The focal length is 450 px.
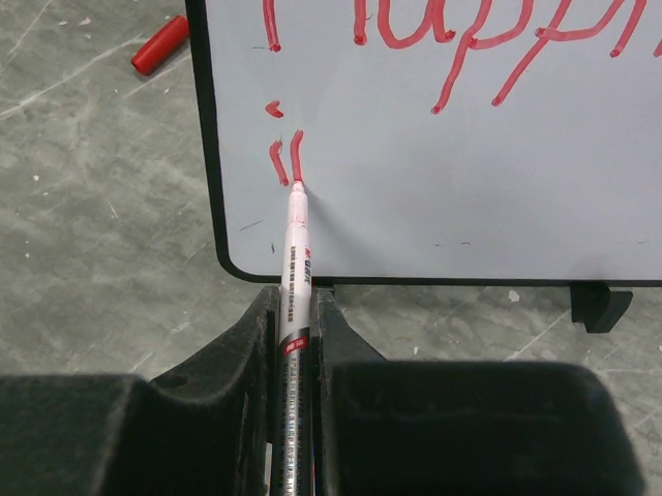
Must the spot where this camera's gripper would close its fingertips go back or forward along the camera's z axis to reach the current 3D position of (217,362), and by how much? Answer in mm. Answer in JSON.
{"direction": "back", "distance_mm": 60}

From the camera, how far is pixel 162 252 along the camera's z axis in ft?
0.821

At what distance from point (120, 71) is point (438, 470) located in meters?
0.297

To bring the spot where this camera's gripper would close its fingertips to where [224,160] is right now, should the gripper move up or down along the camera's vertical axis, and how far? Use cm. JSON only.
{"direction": "up", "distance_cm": 5.3}

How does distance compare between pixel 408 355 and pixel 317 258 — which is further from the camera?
pixel 408 355

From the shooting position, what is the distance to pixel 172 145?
26.2 centimetres

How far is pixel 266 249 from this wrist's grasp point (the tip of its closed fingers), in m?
0.072

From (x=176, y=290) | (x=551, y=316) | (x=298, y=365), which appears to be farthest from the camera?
(x=551, y=316)

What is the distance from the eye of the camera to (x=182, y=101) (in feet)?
0.876

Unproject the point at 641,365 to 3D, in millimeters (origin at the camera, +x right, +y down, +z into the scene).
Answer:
(186, 71, 273)

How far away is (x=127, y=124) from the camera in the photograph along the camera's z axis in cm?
26.0

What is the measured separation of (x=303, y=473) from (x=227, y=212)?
0.123 meters

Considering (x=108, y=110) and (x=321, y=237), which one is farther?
(x=108, y=110)

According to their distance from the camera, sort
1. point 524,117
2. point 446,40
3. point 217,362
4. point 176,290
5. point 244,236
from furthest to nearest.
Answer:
point 176,290 > point 244,236 > point 524,117 > point 446,40 > point 217,362

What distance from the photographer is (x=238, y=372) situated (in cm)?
8.3

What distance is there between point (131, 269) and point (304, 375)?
0.165 meters

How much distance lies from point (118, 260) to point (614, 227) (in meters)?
0.258

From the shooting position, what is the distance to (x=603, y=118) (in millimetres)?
173

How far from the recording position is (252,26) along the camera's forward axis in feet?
0.460

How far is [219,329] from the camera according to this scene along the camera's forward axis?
247mm

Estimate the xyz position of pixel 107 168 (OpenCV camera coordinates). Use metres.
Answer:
(-0.130, -0.046, 0.255)

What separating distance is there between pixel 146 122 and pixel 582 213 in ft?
0.787

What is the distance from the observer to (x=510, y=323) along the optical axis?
26.7 centimetres

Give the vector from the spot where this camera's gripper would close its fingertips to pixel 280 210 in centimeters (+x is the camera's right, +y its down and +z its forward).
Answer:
(-1.2, -3.5, 4.9)

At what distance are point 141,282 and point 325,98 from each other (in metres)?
0.153

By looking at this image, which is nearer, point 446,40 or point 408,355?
point 446,40

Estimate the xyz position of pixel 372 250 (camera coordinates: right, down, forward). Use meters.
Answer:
(0.020, 0.001, 0.221)
